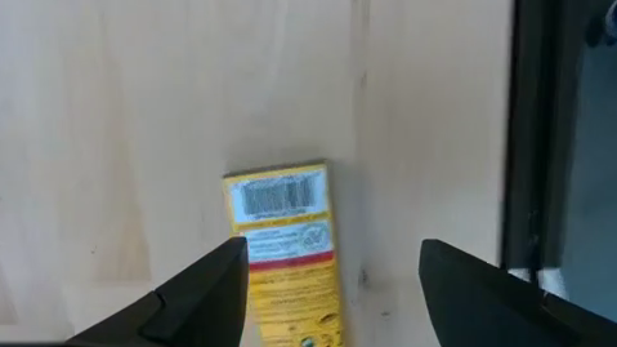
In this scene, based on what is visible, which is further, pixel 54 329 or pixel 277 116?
pixel 54 329

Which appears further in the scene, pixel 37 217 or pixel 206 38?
pixel 37 217

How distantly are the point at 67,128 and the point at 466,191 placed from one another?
15.5 cm

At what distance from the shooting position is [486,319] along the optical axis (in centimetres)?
7.6

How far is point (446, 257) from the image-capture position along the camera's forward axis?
93mm

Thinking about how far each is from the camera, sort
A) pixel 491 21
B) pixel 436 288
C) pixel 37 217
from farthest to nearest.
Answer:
pixel 37 217, pixel 491 21, pixel 436 288

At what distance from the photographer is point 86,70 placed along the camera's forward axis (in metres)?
0.156

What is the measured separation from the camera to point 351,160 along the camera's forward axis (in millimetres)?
156

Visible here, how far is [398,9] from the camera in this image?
14.2 centimetres

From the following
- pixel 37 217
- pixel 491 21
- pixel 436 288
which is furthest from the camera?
pixel 37 217

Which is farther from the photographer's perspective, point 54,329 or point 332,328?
point 54,329

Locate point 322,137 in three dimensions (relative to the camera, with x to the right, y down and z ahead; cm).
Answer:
(0.5, -1.3, 15.4)

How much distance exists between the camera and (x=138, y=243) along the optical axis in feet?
0.561

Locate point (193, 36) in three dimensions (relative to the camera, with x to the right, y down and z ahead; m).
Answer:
(-0.041, -0.049, 0.150)

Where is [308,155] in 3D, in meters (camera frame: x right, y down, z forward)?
(0.000, -0.007, 0.156)

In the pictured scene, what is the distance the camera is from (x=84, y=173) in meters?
0.166

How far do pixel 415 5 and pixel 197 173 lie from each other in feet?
0.323

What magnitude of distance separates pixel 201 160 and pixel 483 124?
0.341ft

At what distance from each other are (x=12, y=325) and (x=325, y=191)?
16.3 centimetres

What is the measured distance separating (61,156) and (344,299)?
0.129 meters

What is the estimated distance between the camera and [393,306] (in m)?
0.168

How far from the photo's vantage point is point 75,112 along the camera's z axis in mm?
160
